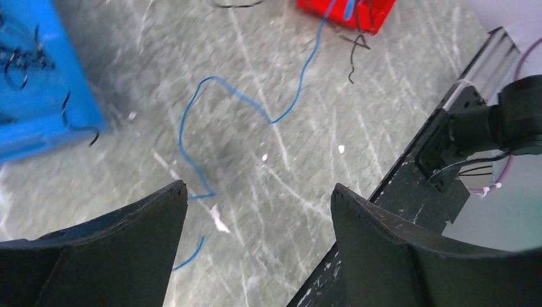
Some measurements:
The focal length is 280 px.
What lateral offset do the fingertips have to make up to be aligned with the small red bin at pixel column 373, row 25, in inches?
Right 5.5 in.
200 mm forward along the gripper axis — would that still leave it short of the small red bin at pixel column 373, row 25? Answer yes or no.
Yes.
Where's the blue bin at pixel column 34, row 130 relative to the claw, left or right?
Left.
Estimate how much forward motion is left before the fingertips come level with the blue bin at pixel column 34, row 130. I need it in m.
Approx. 0.051 m.
